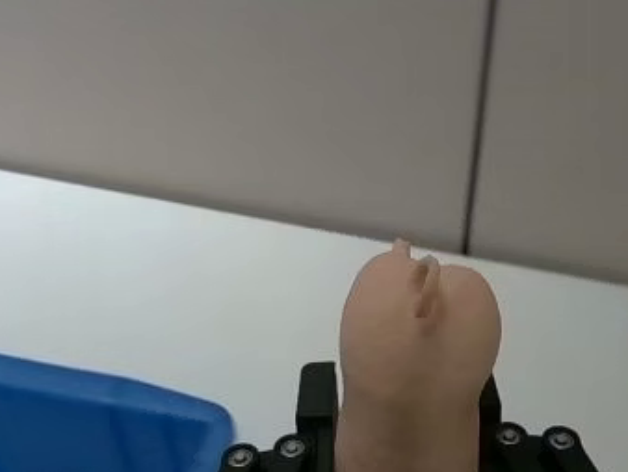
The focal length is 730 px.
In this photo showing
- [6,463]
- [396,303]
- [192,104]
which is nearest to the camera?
[396,303]

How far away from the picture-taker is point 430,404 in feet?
0.423

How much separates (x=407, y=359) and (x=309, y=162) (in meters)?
0.364

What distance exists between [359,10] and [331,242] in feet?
0.508

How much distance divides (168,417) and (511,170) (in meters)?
0.252

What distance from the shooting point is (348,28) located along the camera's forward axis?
1.369 ft

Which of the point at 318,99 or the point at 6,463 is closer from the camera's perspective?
the point at 6,463

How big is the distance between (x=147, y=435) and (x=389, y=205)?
236 millimetres

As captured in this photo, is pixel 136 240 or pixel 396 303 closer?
pixel 396 303

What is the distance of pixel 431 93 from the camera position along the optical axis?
1.391 ft

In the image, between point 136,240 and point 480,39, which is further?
point 136,240

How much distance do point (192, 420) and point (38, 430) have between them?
0.251 feet

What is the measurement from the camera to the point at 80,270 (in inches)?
18.65

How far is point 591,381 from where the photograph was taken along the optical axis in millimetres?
388

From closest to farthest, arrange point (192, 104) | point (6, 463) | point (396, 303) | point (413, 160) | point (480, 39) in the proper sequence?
point (396, 303) → point (6, 463) → point (480, 39) → point (413, 160) → point (192, 104)

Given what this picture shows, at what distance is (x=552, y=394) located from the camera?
1.256 feet

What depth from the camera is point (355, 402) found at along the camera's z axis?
0.137 metres

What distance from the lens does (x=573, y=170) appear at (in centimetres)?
42.1

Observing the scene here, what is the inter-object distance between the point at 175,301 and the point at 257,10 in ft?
0.593

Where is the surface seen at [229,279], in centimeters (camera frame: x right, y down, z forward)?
(-5.2, 2.7, 46.2)

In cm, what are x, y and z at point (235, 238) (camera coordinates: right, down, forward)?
(-5.2, 0.1, 49.3)

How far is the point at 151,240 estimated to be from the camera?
494 millimetres

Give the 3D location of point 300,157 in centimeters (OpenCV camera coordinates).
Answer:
(-0.9, -5.2, 48.4)
